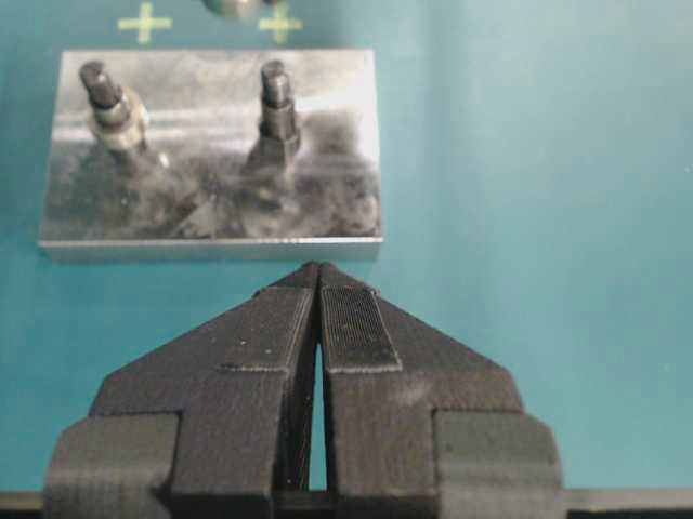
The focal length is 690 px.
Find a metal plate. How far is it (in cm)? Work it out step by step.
Position in the image: (206, 204)
Edges: (51, 155), (378, 154)
Span in pixels = √((378 − 51)² + (155 − 154)²) = 327 px
Real span ≈ 14.4 cm
Distance = focal length × real span / span in pixels = 690 × 14.4 / 327 = 30.4 cm
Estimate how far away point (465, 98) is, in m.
0.343
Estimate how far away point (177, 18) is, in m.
0.355
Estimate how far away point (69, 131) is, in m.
0.307
